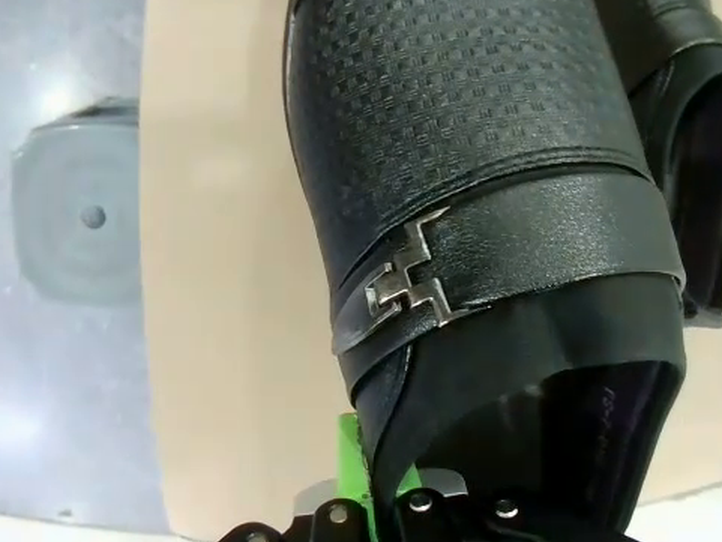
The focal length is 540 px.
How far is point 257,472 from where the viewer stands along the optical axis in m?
0.298

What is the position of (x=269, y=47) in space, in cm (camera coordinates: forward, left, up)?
(23.5, 4.2, 10.4)

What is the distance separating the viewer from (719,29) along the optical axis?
181mm

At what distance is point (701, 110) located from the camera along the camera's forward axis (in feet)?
0.635

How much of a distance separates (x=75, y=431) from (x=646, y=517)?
1246mm

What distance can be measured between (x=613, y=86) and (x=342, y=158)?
0.066 meters

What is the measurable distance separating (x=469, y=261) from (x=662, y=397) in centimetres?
6.1

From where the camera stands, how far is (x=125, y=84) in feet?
3.264

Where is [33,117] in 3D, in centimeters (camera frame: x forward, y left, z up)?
(97.4, 68.8, 33.2)

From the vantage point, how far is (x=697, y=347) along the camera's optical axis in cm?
33.0

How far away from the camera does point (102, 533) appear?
4.160 ft

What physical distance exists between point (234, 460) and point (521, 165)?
25.5 centimetres

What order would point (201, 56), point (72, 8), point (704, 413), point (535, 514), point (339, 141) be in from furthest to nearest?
point (72, 8) > point (704, 413) > point (201, 56) > point (339, 141) > point (535, 514)

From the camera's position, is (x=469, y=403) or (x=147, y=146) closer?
(x=469, y=403)

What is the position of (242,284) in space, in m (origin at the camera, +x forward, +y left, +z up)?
(0.265, 0.059, -0.007)

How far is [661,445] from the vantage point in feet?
1.158

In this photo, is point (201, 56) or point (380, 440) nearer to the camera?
point (380, 440)

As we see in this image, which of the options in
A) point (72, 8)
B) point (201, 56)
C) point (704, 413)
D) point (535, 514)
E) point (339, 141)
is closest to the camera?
point (535, 514)

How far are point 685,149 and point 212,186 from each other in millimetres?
217

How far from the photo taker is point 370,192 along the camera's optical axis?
4.41 inches

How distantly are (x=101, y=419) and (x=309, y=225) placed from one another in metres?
1.154

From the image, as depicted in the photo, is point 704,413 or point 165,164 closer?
point 165,164

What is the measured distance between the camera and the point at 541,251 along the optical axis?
0.095m
